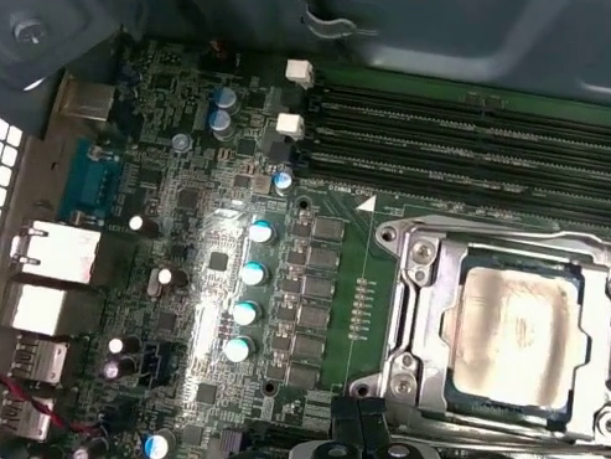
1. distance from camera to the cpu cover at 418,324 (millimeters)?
167 mm
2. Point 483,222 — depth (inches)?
6.9 in
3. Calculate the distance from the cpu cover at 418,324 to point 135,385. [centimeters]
10.0 cm
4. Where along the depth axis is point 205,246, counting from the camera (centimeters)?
18.0 cm
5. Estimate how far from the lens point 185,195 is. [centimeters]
18.3 cm
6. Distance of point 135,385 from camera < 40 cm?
Yes
